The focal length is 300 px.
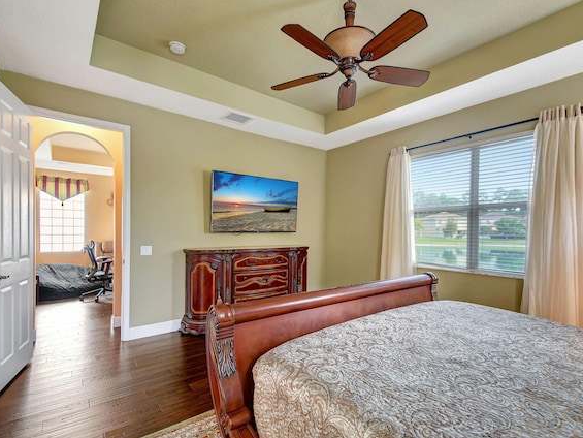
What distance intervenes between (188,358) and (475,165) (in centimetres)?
381

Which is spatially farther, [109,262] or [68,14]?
[109,262]

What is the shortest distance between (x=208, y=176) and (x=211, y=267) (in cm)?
126

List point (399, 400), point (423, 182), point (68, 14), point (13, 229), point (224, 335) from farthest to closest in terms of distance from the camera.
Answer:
point (423, 182), point (13, 229), point (68, 14), point (224, 335), point (399, 400)

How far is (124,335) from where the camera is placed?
3.48 metres

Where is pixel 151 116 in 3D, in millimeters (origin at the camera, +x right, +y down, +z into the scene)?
(-1705, -1253, 3697)

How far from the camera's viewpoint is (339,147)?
513 centimetres

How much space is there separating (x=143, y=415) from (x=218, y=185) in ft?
8.79

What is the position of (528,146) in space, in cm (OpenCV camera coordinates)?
(246, -75, 299)

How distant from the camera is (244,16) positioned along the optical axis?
8.32 ft

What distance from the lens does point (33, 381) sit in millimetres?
2591

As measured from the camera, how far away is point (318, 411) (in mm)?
1055

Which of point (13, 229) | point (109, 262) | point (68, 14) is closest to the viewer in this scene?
point (68, 14)

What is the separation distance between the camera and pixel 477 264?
11.0ft

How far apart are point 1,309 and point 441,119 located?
478 cm

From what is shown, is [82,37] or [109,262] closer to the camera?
[82,37]

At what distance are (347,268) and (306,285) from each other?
0.73 metres

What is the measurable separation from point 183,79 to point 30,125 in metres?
1.51

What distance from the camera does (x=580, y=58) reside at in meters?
2.44

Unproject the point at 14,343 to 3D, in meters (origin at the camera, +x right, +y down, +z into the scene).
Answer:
(-2.36, 1.06, 2.64)

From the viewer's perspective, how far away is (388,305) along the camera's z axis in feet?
7.37

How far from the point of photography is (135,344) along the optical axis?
3379mm

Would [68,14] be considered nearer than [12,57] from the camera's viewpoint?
Yes
